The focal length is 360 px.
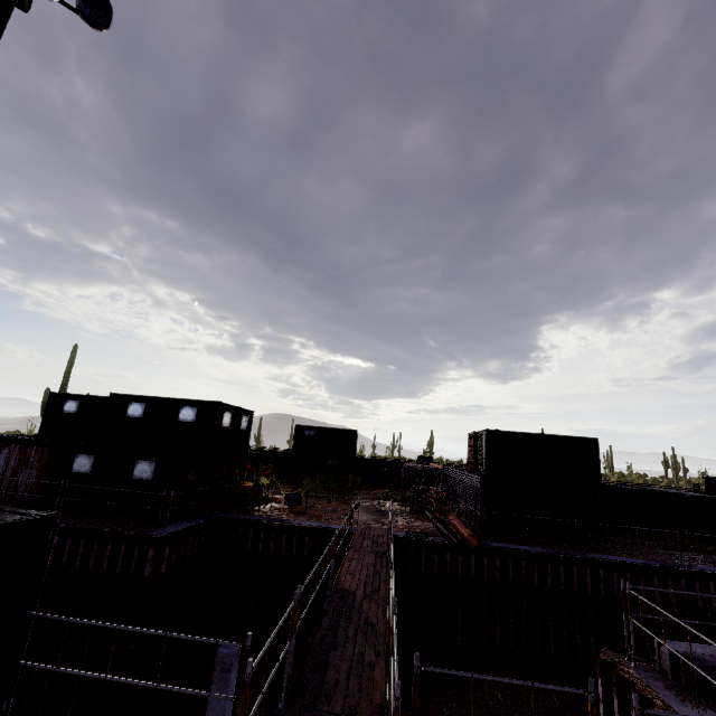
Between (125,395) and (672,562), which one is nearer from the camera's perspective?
(672,562)

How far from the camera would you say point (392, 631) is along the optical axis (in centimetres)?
505

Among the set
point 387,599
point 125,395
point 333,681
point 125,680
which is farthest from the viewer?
point 125,395

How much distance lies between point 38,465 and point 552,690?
22.5m

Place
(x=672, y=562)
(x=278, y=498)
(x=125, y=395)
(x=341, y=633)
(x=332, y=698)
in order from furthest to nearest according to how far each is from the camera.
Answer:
(x=278, y=498)
(x=125, y=395)
(x=672, y=562)
(x=341, y=633)
(x=332, y=698)

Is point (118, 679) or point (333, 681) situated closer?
point (118, 679)

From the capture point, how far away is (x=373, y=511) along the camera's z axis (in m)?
20.6

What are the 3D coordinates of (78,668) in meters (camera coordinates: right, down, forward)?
(-8.95, 9.96, 11.48)

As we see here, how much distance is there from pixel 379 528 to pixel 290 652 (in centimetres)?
1206

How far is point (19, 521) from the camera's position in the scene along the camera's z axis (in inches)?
134

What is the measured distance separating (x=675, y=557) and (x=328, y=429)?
83.0 ft

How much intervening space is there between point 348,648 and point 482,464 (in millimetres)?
17003

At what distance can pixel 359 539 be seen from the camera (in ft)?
46.1

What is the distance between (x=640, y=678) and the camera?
21.0 feet

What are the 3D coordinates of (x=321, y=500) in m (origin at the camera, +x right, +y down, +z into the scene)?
(-2.35, 9.23, 23.16)

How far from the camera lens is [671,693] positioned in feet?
19.7

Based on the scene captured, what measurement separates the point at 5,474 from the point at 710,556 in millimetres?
31654

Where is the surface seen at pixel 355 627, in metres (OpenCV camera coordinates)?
(-0.06, 5.43, 7.22)

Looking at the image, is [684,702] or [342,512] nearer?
[684,702]

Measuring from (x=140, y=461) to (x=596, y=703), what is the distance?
19652 millimetres

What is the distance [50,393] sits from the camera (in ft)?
72.0

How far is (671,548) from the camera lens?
17.1 m

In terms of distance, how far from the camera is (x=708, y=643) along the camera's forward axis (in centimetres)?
1355
